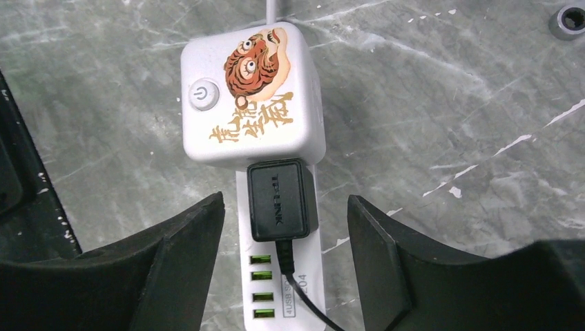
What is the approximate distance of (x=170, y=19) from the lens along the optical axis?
0.233 m

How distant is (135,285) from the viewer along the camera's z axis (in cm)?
7.1

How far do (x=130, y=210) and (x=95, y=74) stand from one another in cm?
11.1

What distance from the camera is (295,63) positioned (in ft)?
0.398

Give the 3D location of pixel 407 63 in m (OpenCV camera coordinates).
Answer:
(0.082, -0.072, 0.210)

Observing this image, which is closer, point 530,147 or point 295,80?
point 295,80

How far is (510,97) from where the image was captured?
200 millimetres

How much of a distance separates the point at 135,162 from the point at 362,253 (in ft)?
0.608

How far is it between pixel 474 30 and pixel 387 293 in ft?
0.677

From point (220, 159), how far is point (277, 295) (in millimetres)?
94

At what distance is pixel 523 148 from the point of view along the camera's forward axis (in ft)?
0.644

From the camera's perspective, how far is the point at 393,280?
0.079m

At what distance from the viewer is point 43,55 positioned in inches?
9.55

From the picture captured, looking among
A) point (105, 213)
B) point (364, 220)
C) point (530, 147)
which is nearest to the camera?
point (364, 220)

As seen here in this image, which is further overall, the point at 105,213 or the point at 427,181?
the point at 105,213

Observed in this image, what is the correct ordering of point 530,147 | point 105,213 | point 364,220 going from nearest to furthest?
point 364,220 < point 530,147 < point 105,213

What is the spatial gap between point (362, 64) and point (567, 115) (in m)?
0.141

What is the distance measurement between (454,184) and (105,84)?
10.56 inches

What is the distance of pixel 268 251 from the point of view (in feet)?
0.586

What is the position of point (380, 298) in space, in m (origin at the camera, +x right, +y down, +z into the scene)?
(0.027, 0.041, 0.091)

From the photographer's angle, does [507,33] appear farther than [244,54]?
Yes

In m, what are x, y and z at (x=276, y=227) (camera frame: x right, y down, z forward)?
(-0.007, 0.027, 0.130)

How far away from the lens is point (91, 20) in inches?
9.48
